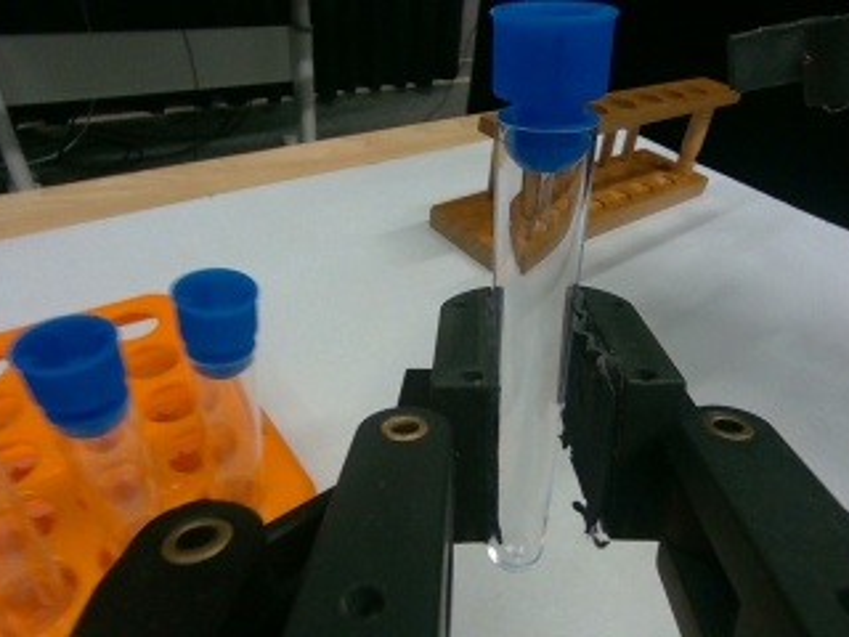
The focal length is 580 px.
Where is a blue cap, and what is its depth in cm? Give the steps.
Pixel: (65, 354)
Opposite edges: (58, 320), (83, 437)
Size in the image = √((83 − 58)² + (437 − 320)²) = 120 px
Real size ≈ 2.2 cm
Depth = focal length × real size / size in the image = 580 × 2.2 / 120 = 10.6 cm
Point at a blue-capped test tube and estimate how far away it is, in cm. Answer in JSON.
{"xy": [553, 35], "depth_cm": 5.8}
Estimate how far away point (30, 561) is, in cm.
11.8
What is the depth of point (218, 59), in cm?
156.1
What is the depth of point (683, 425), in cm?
7.2
